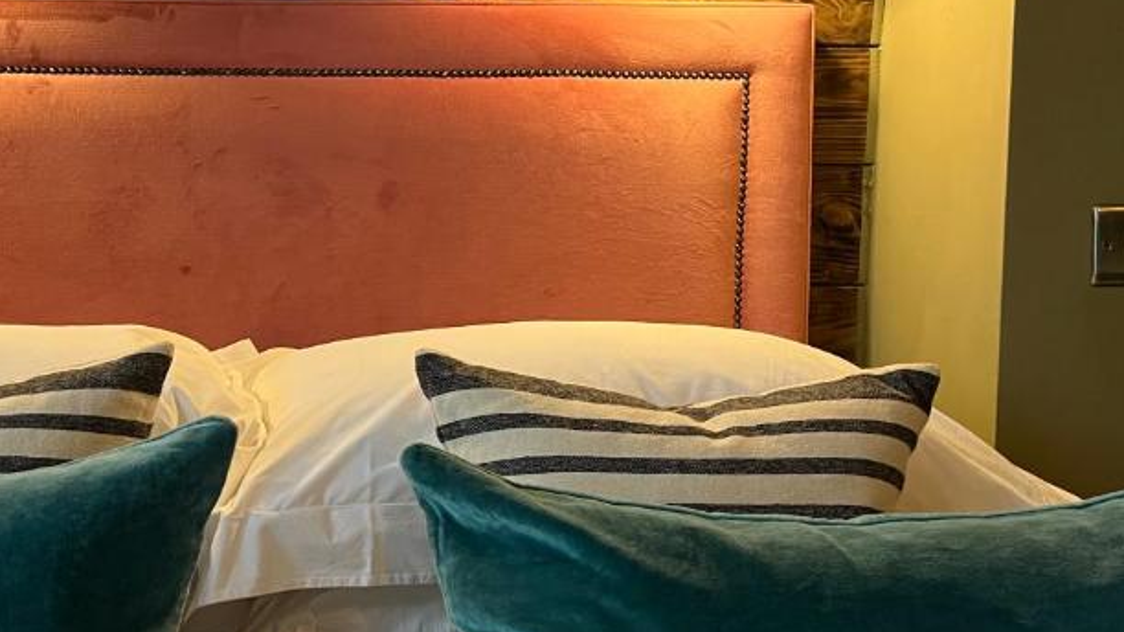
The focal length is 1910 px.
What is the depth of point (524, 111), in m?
2.476
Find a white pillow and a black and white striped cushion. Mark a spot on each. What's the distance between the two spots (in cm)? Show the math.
White pillow: pixel (382, 405), depth ≈ 204.3 cm
Black and white striped cushion: pixel (674, 460), depth ≈ 179.0 cm
Difference in the image plane ≈ 26.5 cm
Depth difference = 204.3 - 179.0 = 25.3 cm
Distance = sqrt(difference in the image plane^2 + depth difference^2) = sqrt(26.5^2 + 25.3^2) = 36.6 cm
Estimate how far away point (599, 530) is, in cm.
154.5
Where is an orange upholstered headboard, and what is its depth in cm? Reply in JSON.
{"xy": [230, 166], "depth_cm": 246.9}
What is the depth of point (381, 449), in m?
2.007
